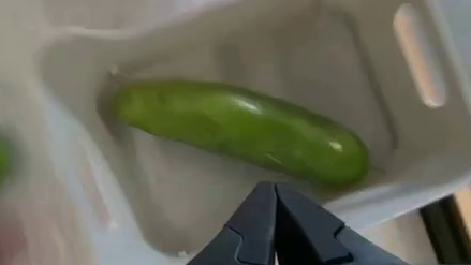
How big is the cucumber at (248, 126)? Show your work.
True size ~ 15.6 cm
Edge pixels: (121, 88), (369, 162)
Apparent size = sqrt((369 - 121)**2 + (162 - 88)**2) = 259 px
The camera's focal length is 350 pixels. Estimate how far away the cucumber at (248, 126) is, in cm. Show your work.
Distance from the camera = focal length * true size / apparent size = 350 * 15.6 / 259 = 21.1 cm
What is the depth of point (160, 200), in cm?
23.4
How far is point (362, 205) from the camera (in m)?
0.189
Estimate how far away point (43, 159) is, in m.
0.231
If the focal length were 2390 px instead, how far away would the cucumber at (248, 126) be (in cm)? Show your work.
Distance from the camera = focal length * true size / apparent size = 2390 * 15.6 / 259 = 144.0 cm
